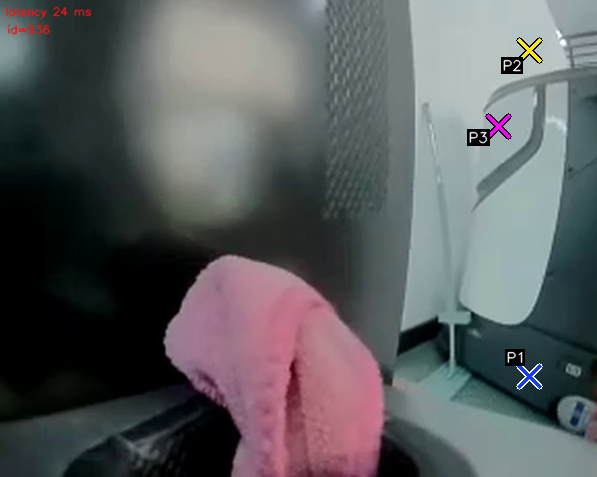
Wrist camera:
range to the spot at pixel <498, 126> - 96.8 cm
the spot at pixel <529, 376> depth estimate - 84.1 cm
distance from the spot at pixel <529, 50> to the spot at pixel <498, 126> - 164.6 cm
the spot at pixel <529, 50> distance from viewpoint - 181.6 cm
